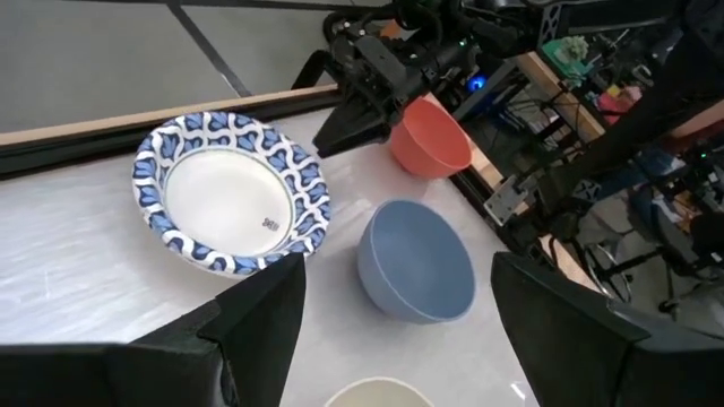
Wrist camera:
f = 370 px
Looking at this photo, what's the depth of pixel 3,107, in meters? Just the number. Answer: 1.055
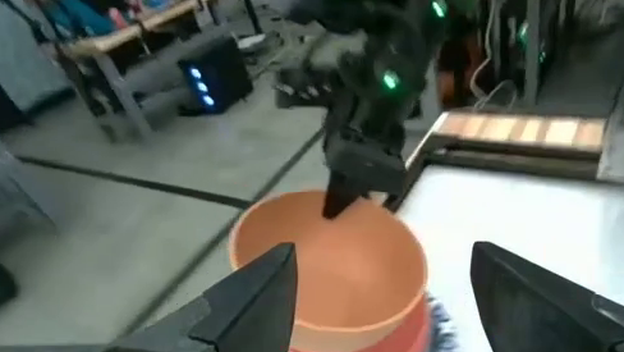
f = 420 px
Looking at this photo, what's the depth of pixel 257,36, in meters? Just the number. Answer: 4.287
